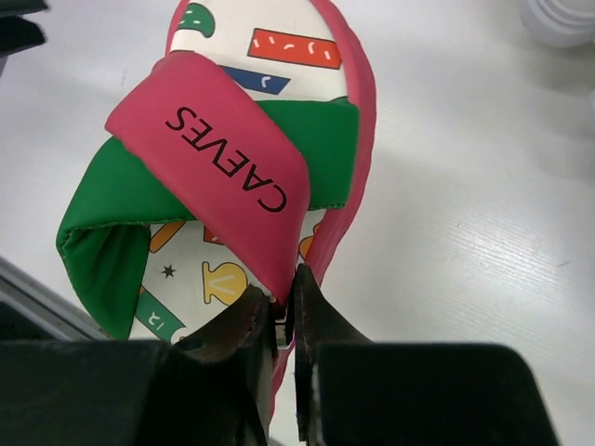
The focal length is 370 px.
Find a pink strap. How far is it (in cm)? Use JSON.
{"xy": [195, 129], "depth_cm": 11.5}
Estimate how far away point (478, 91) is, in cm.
35.3
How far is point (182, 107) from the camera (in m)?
0.116
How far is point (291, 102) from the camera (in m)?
0.135
